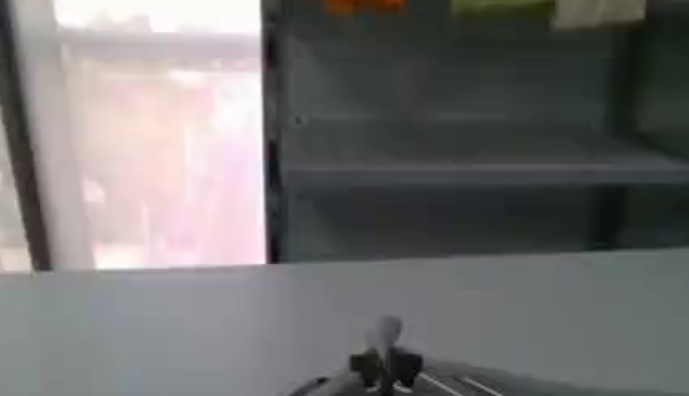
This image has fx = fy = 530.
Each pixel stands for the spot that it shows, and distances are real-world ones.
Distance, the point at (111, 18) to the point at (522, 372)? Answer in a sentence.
The direct distance between the point at (111, 18) and the point at (522, 372) works out to 1.45m.

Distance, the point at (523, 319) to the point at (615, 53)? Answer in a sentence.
The direct distance between the point at (523, 319) and the point at (615, 53) works out to 1.27m.

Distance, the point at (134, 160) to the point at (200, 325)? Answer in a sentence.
The direct distance between the point at (134, 160) and the point at (200, 325) works out to 1.31m.

